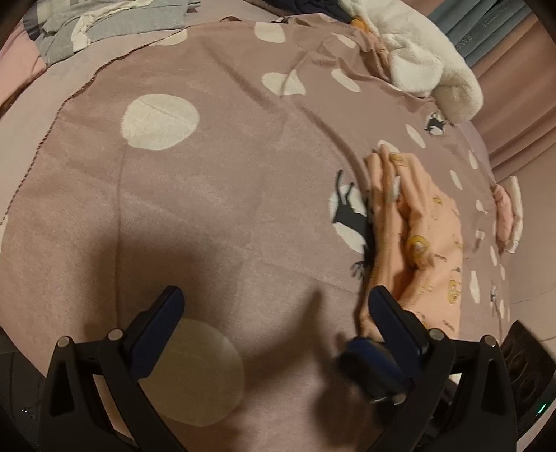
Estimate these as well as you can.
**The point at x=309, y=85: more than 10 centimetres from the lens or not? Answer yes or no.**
yes

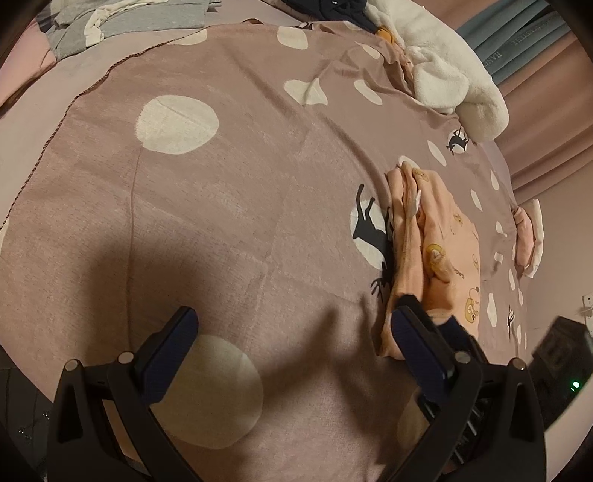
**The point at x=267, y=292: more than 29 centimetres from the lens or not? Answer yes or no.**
no

